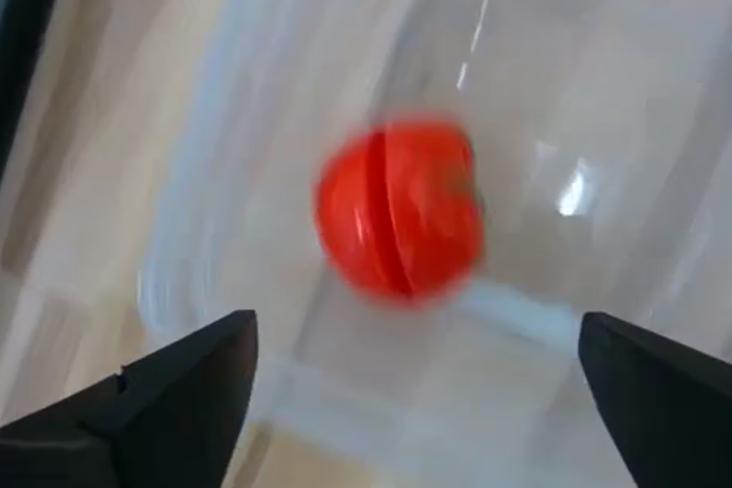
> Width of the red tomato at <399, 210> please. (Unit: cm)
~5.2 cm
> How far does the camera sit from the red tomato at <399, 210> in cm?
~15.5 cm
